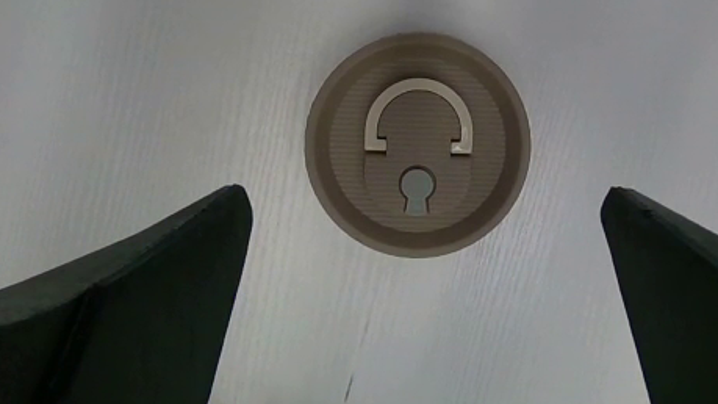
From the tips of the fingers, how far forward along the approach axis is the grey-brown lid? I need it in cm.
11.5 cm

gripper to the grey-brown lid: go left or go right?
left

